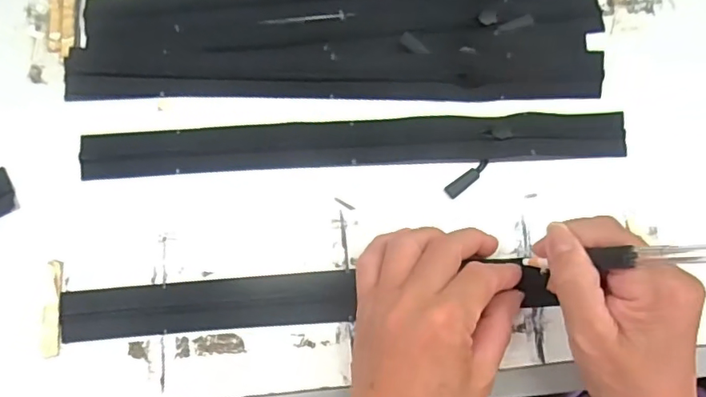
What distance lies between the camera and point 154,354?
0.331 metres

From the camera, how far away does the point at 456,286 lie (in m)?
0.292

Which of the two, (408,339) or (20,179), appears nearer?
(408,339)

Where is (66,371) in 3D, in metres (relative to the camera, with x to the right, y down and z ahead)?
(-0.173, 0.105, 0.329)

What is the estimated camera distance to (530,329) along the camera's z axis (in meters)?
0.337

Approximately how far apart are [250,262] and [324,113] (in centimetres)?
11.0

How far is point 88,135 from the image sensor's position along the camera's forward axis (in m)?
0.359

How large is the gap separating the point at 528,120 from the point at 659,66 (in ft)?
0.329

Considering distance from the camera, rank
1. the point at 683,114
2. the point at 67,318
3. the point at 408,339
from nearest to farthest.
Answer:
the point at 408,339 → the point at 67,318 → the point at 683,114

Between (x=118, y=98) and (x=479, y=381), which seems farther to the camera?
(x=118, y=98)

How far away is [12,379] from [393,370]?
0.758 feet

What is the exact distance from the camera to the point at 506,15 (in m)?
0.373

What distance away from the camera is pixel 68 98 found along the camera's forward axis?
0.368 meters

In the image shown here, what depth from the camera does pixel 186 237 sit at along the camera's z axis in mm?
348

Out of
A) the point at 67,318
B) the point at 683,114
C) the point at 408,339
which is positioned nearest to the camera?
the point at 408,339

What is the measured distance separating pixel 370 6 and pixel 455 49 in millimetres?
68

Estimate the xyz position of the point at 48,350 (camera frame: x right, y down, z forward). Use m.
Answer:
(-0.184, 0.091, 0.328)

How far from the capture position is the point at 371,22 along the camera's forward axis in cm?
37.7

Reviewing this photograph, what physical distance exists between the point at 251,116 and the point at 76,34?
0.138 metres

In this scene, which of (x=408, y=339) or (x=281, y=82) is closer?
(x=408, y=339)

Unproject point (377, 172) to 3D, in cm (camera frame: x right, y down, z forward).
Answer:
(1.6, -1.7, 35.6)

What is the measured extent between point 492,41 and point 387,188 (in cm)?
12.0

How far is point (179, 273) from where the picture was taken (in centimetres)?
34.2
